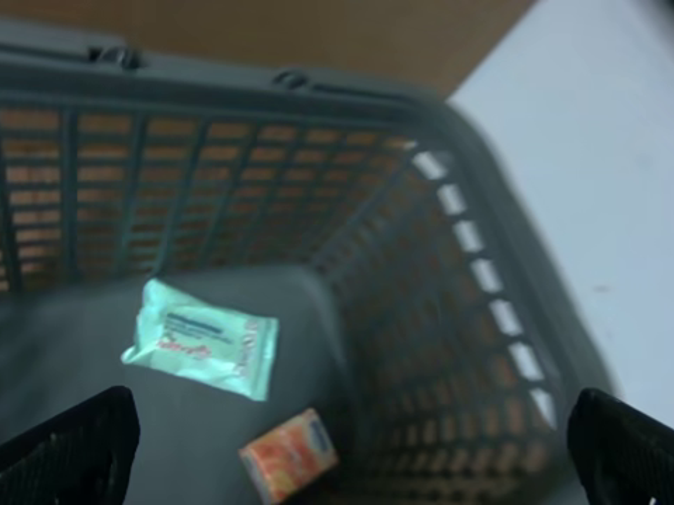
Prompt: Pick the farther one: the spot at (353, 254) or the spot at (600, 309).
Response: the spot at (600, 309)

Prompt: From the camera's point of view, is the spot at (497, 110) more than 20 inches away? Reply YES or NO.
Response: YES

Prompt: i need the depth for the spot at (485, 372)
Answer in inches. A rough figure will do.
Response: ~14 inches

Prompt: whats closer to the camera the spot at (584, 442) or the spot at (437, 98)
Response: the spot at (584, 442)

Prompt: how far between the spot at (497, 110) and the spot at (332, 305)
Answer in inches. A rough figure will do.
Response: ~14 inches

Prompt: Tell me how far into the scene the spot at (332, 305) sits, measured from the camera. Answer in inches. A rough figure will do.
Response: ~20 inches

